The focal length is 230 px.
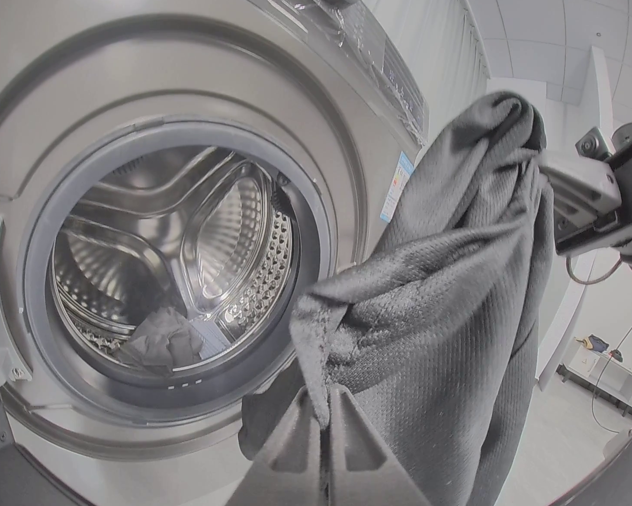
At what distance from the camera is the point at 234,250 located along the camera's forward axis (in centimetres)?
55.9

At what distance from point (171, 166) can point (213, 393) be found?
0.39m

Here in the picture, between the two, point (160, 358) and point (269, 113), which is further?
point (160, 358)

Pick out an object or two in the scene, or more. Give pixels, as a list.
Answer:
- cloth [439,282]

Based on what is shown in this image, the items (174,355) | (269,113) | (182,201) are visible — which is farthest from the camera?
(182,201)

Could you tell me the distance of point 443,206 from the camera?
9.2 centimetres

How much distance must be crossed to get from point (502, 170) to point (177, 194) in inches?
18.39

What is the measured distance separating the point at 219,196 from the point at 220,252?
0.14 m

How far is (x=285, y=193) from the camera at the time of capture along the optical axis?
0.853 ft

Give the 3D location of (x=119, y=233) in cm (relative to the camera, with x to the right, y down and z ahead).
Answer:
(-36.1, -4.1, 33.2)

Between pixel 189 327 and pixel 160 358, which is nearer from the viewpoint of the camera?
pixel 160 358

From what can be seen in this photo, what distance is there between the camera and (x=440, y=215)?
0.09m

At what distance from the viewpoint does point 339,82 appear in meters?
0.20

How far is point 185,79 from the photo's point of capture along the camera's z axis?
0.400 feet

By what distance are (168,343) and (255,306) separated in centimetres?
25.1

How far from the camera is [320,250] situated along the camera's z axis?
11.09 inches

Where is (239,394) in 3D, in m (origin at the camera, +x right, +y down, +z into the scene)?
(-0.107, 0.194, 0.265)

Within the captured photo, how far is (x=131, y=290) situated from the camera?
0.38 meters
